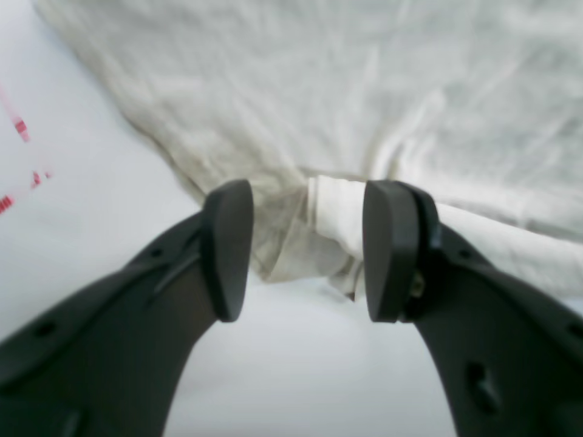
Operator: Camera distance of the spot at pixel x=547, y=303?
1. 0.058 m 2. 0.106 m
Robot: 1
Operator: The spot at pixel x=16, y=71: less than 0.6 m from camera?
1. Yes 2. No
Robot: 1
